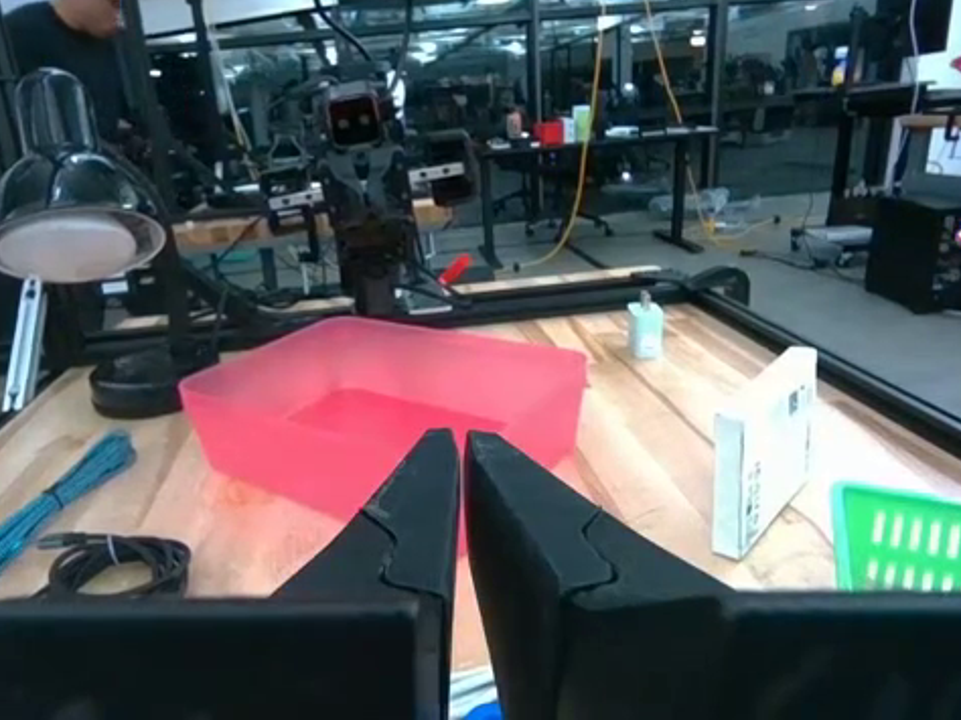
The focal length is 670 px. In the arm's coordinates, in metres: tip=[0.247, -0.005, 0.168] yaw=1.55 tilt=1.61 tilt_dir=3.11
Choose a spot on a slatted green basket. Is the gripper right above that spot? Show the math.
Slatted green basket: pixel (919, 544)
Spot straight below the gripper: below the picture
Error right in the picture ≈ 0.204 m
Error up in the picture ≈ 0.153 m
Picture right, in the arm's axes = (cos(yaw), sin(yaw)) = (cos(1.55), sin(1.55)) = (0.021, 1.000)
Picture up, in the arm's axes = (-sin(yaw), cos(yaw)) = (-1.000, 0.021)
Move = error right * picture right + error up * picture up = 0.204 * (0.021, 1.000) + 0.153 * (-1.000, 0.021) = (-0.149, 0.207) m
Target = tip + move = (0.247, -0.005) + (-0.149, 0.207) = (0.098, 0.202) m
Length of the move = sqrt((-0.149)^2 + 0.207^2) = 0.255 m
Lined up (within 0.02 m)? 0.255 >= 0.02, so no
